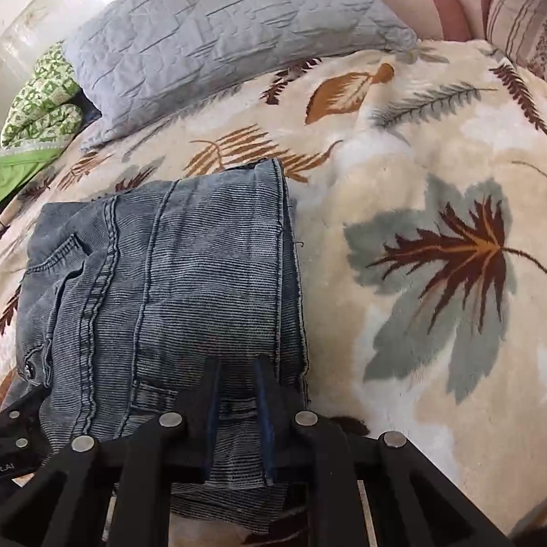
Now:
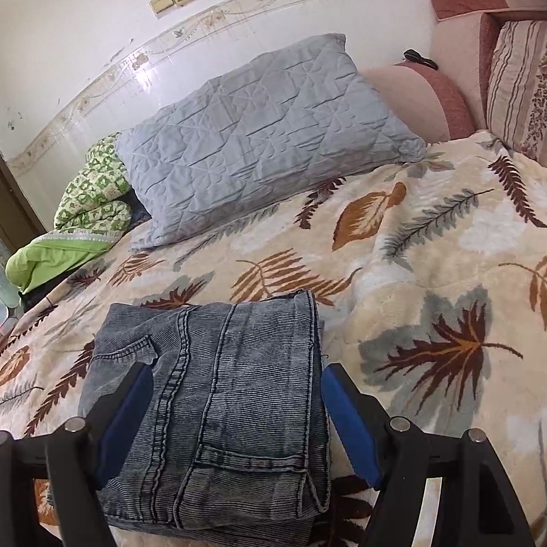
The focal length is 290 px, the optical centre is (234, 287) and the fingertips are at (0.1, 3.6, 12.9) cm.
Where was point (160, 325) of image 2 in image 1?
[87, 218]
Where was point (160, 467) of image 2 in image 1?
[90, 414]
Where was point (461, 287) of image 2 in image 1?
[470, 176]
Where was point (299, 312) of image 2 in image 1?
[261, 185]
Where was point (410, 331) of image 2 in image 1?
[411, 216]
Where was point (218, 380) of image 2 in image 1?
[151, 285]
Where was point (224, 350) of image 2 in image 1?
[159, 241]
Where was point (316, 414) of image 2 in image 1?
[287, 332]
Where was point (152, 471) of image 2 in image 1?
[81, 420]
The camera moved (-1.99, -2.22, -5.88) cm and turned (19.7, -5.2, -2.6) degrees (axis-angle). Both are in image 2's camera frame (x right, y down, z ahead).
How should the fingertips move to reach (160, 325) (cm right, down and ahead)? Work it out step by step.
In image 1: (87, 218)
Lens distortion: too large to triangulate
Estimated depth ≈ 26.3 cm
Right of the camera ≈ -6.9 cm
Down from the camera ≈ 3.5 cm
Offset = (right, down, depth) - fingertips = (-6.9, 3.5, 26.3) - (0.1, 3.6, 12.9) = (-7.0, -0.1, 13.4) cm
Between the fingers? no
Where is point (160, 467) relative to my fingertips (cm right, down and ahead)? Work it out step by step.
In image 1: (90, 414)
Lens distortion: too large to triangulate
Estimated depth ≈ 15.4 cm
Right of the camera ≈ -4.8 cm
Down from the camera ≈ 11.5 cm
Offset = (right, down, depth) - fingertips = (-4.8, 11.5, 15.4) - (0.1, 3.6, 12.9) = (-4.9, 7.9, 2.5) cm
Between the fingers? no
